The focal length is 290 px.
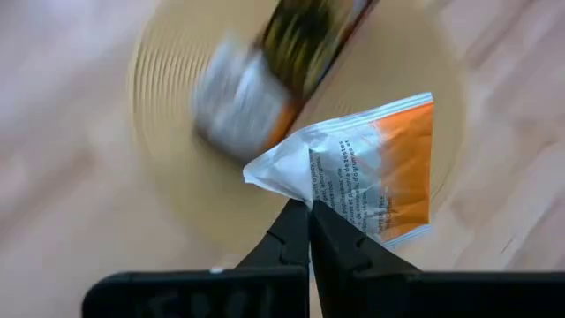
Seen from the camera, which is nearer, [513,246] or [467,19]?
[513,246]

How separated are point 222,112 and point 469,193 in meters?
0.279

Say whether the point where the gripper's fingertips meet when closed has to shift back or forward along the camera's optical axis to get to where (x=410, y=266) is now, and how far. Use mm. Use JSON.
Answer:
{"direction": "back", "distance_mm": 47}

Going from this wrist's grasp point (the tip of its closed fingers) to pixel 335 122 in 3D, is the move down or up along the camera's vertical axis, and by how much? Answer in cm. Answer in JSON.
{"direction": "up", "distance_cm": 3.3}

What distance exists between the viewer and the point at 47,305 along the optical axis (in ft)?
0.799

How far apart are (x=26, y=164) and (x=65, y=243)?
0.265ft

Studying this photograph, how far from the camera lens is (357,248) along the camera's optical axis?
2.68 inches

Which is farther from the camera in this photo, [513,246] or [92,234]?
[513,246]

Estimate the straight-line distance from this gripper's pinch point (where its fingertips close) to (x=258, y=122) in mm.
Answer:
124

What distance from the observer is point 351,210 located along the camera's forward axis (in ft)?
0.356

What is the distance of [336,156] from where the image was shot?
10.0 cm

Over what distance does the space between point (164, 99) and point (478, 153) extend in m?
0.347

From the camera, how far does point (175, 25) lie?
0.973ft

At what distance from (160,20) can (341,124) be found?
0.280 metres

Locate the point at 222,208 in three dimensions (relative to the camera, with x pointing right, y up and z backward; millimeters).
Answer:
(-61, -45, -275)

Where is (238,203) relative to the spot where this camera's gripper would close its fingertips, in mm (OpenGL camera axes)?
(-55, -21, -169)

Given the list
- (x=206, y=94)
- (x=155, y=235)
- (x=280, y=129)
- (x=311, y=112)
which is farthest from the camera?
(x=311, y=112)

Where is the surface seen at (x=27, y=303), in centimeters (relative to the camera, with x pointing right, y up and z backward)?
(-21.9, -12.0, -24.2)

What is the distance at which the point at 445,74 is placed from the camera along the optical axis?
33.3 cm

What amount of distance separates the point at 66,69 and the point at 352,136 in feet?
1.005

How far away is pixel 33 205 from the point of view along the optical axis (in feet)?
0.833

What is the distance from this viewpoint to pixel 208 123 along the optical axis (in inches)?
8.75

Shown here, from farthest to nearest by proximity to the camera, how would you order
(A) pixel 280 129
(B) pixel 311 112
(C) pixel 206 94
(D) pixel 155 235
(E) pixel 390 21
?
(E) pixel 390 21 > (B) pixel 311 112 > (D) pixel 155 235 > (A) pixel 280 129 > (C) pixel 206 94

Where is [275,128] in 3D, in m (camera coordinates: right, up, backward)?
(-0.008, 0.028, -0.237)

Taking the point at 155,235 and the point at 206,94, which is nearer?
the point at 206,94

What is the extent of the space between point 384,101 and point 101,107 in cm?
29.2

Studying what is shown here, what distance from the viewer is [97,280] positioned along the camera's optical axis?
25.2 centimetres
